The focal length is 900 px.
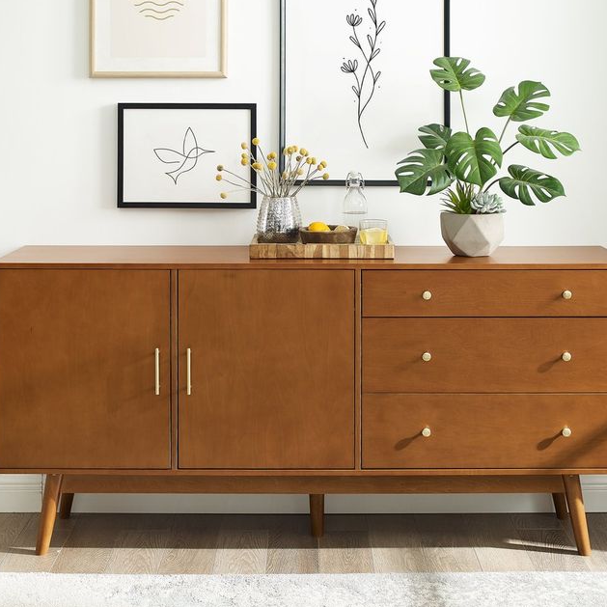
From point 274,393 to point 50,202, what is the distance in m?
0.98

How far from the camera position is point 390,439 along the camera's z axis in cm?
250

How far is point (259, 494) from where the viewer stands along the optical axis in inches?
115

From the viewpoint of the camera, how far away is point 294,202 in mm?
2621

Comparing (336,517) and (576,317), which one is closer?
(576,317)

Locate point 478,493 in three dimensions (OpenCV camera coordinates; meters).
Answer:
(0.55, 0.59, 2.83)

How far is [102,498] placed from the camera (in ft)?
9.58

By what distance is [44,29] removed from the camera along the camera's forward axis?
2.78m

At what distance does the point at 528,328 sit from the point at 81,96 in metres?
1.52

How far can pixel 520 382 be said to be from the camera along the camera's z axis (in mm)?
2472

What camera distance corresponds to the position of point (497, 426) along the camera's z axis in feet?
8.15

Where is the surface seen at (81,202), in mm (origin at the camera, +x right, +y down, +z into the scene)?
(-697, -318, 2839)

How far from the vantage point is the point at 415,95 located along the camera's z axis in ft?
9.13

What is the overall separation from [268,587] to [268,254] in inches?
35.0

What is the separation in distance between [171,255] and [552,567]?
1388 mm

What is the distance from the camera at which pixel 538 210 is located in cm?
283

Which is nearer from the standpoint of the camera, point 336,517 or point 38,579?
point 38,579

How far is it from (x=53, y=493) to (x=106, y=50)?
4.37ft

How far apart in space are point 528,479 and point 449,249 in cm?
71

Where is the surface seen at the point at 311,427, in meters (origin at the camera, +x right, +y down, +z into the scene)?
(0.02, 0.34, 2.50)
